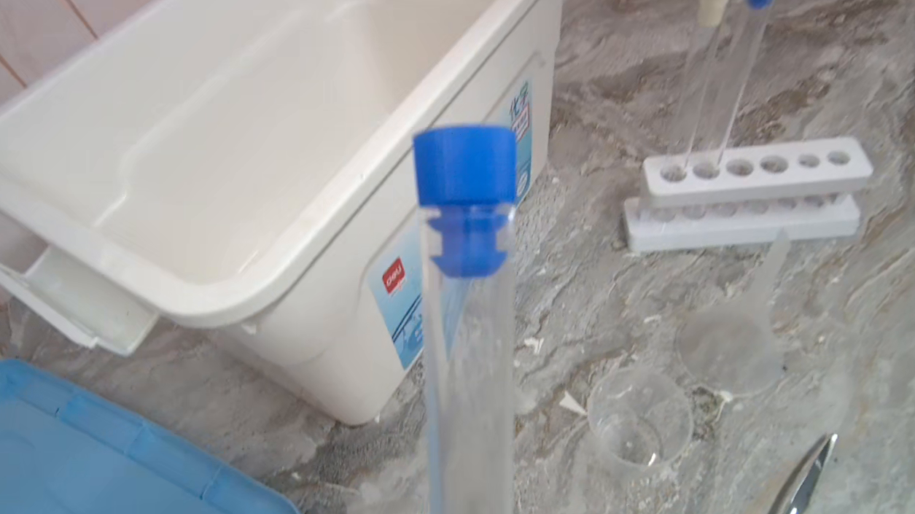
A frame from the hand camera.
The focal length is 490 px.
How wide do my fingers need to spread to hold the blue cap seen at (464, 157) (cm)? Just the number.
1.5
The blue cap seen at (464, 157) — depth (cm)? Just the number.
7.1
